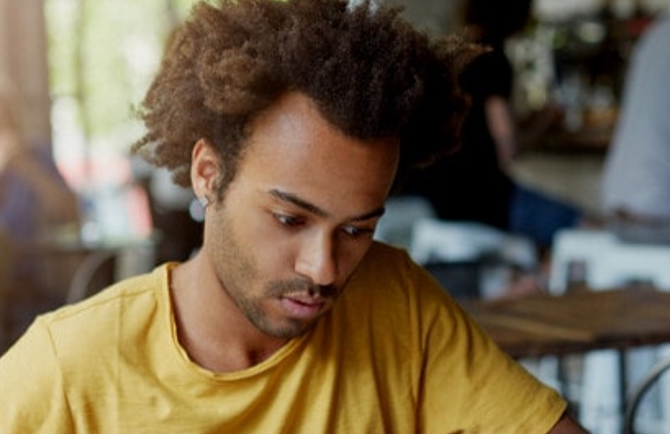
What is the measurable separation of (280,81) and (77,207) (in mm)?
4710

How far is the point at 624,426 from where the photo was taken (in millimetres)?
2189

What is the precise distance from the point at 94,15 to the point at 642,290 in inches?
205

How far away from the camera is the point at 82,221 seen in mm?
6587

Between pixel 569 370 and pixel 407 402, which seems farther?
pixel 569 370

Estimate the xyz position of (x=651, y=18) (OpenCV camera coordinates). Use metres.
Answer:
(1.20, -0.75, 5.81)

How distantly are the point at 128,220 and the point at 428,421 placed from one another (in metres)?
6.48

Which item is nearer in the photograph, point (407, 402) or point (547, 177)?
point (407, 402)

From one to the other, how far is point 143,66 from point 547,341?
576 cm

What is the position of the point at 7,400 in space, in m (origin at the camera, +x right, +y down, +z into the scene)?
(-0.34, 0.19, 1.56)

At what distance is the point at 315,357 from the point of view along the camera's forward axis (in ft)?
5.50

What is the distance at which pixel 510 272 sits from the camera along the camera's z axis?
505 cm

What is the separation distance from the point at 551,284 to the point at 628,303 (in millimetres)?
1530

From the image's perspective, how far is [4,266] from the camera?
4281 mm

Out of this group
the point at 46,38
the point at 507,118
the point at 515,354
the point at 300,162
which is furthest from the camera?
the point at 46,38

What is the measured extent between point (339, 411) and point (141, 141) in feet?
1.28

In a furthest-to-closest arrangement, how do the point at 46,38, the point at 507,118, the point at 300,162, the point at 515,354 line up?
the point at 46,38 > the point at 507,118 > the point at 515,354 > the point at 300,162

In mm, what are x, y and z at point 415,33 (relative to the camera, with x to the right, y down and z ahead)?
(88, -201, 1671)

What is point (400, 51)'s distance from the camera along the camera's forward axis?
1.63 meters

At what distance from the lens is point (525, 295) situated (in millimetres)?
3577

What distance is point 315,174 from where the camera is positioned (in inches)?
61.3

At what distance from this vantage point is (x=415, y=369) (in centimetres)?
175

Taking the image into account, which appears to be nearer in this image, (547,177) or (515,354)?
(515,354)
